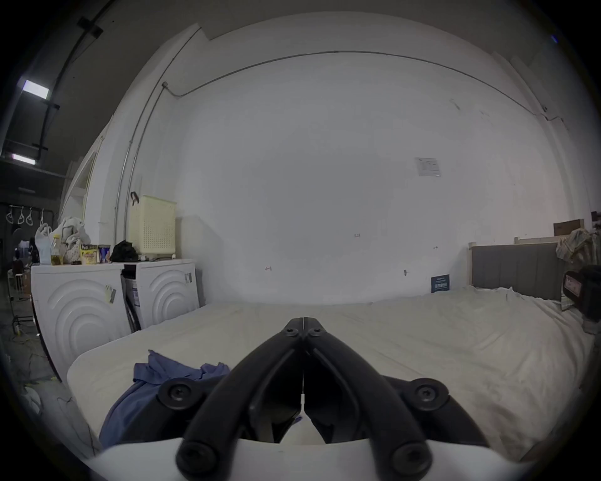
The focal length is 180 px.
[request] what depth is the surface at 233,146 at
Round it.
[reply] Roughly 1.4 m
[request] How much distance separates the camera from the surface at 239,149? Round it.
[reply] Roughly 1.4 m
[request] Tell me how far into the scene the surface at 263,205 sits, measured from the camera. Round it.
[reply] Roughly 1.3 m
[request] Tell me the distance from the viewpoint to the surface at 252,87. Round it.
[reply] Roughly 1.4 m
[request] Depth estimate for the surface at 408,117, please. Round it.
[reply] Roughly 1.1 m
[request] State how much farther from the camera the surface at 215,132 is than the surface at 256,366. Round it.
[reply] Roughly 1.4 m
